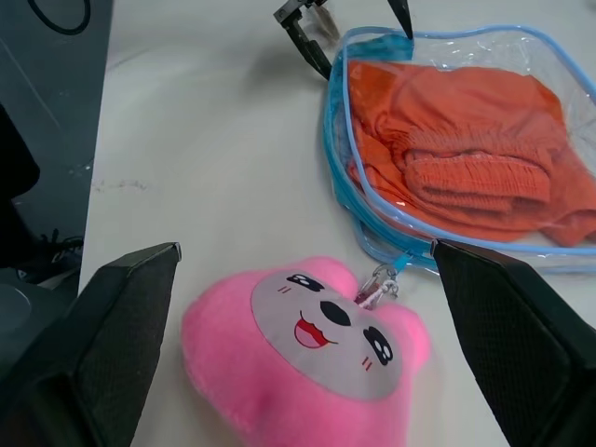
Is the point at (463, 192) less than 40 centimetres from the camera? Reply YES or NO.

YES

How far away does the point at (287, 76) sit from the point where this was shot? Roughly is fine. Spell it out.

Thirty-seven centimetres

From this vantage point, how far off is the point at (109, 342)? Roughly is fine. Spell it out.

Six centimetres

